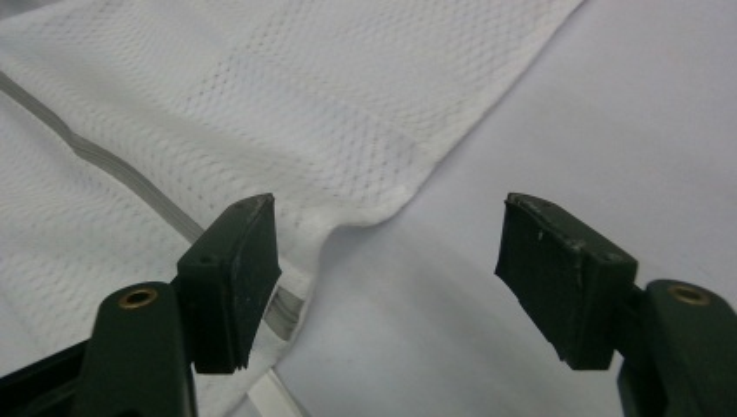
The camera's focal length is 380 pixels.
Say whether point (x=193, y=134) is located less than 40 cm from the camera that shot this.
Yes.
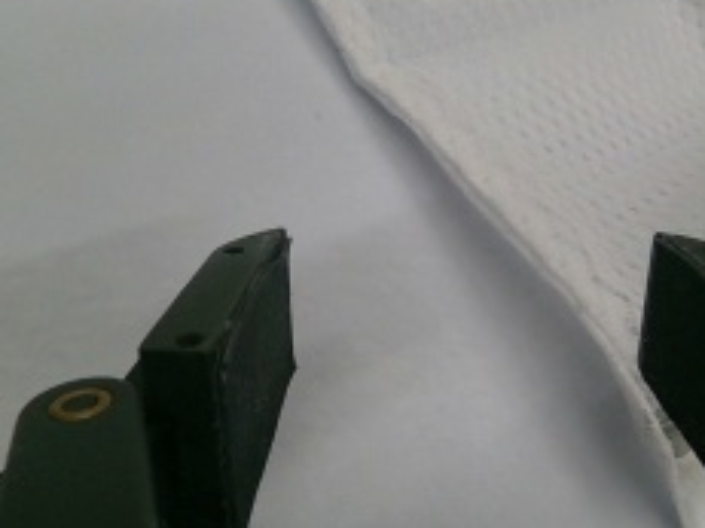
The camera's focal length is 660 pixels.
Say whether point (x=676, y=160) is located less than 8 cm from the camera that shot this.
No.
